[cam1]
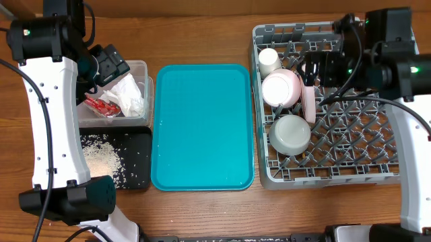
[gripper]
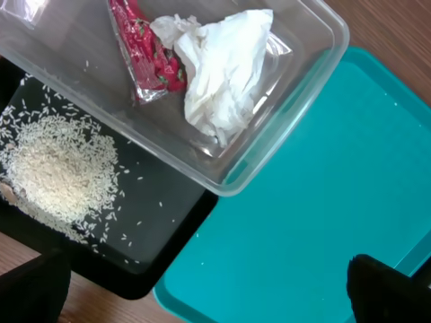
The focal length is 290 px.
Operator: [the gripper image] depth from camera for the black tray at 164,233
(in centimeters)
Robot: 38.4 cm
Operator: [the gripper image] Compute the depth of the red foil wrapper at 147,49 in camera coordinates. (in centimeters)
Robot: 29.9 cm
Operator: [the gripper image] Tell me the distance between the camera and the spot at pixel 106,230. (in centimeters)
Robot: 37.5 cm
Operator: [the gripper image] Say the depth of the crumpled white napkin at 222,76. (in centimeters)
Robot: 30.2 cm
